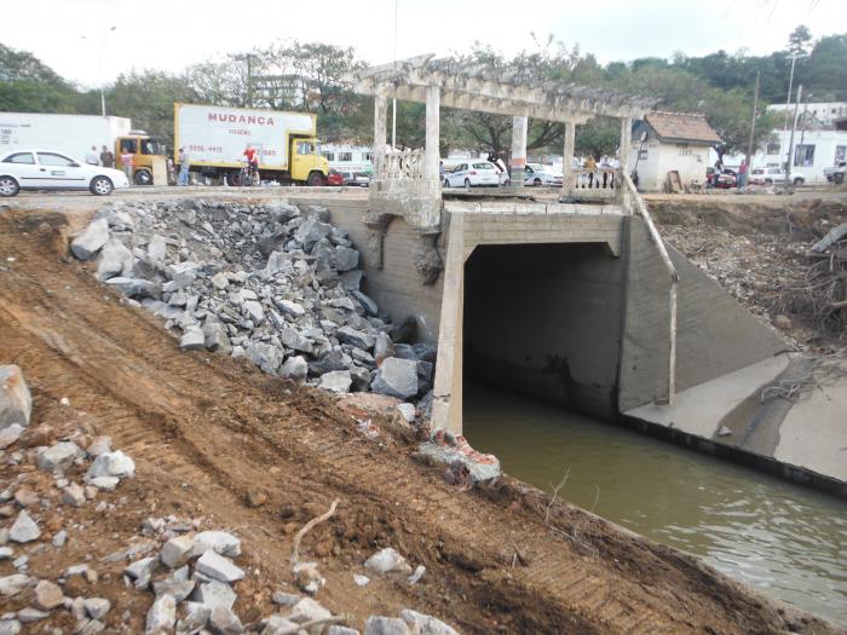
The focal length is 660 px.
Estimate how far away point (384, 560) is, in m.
5.430
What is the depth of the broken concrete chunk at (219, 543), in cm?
477.0
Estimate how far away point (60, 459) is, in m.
5.496
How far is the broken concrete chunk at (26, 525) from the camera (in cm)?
465.2
